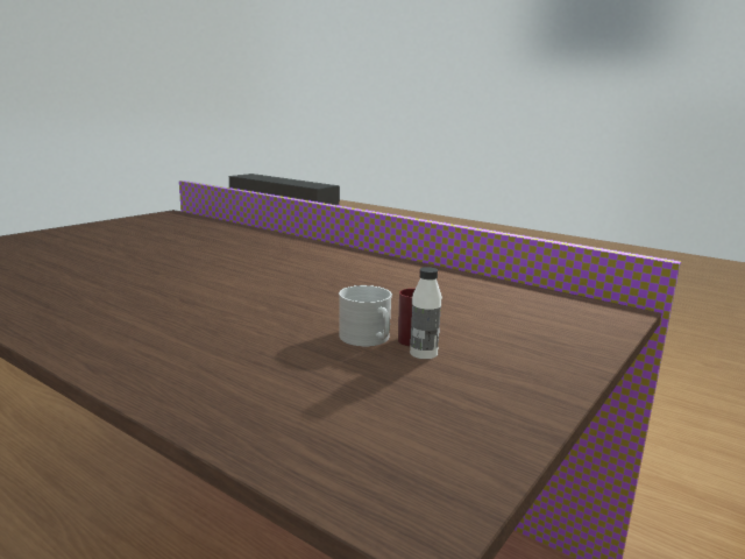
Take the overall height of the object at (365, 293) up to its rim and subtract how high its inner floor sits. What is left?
7.7 centimeters.
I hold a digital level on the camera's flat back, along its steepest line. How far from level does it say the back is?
73°.
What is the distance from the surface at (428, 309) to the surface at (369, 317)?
11.2 centimeters.
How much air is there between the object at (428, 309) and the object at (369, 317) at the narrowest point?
3.6 centimeters.
